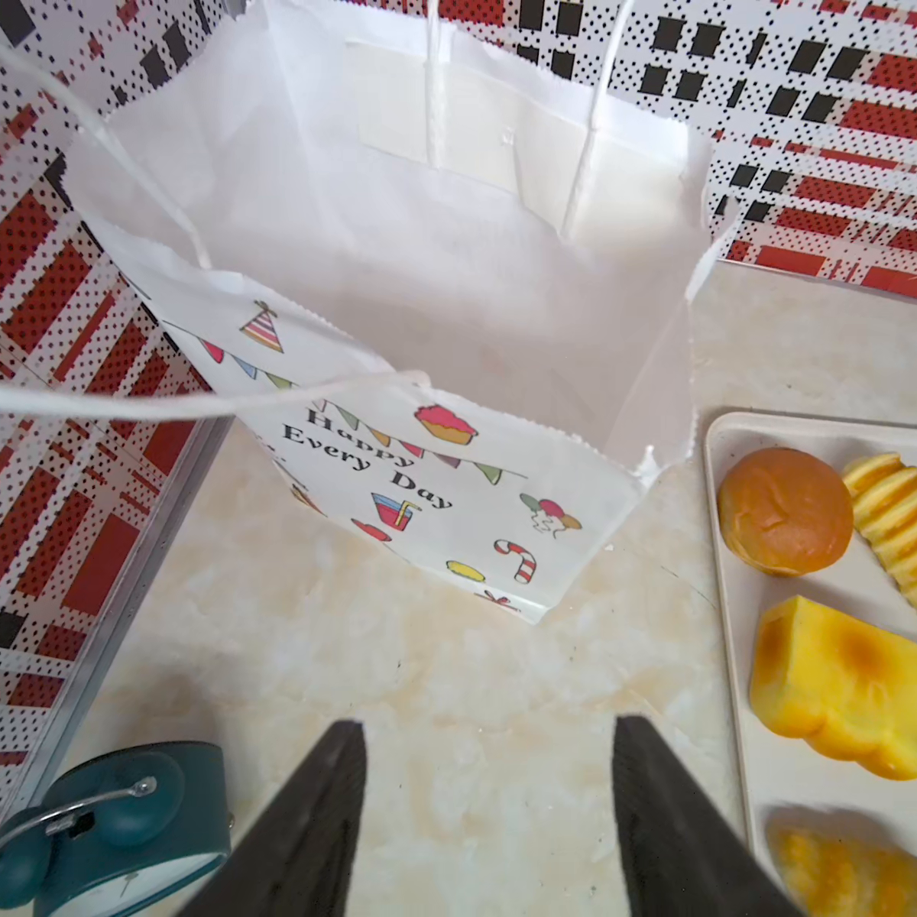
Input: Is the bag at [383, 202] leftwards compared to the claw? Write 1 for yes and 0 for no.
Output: 1
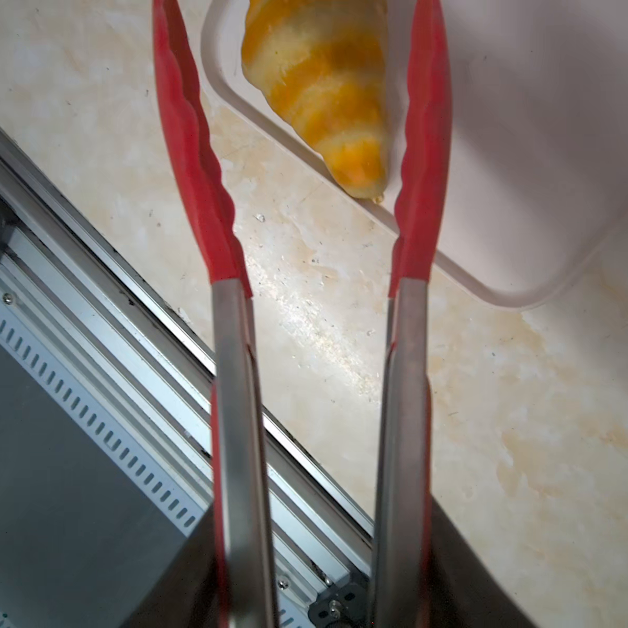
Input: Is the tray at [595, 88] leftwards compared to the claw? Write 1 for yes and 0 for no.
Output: 0
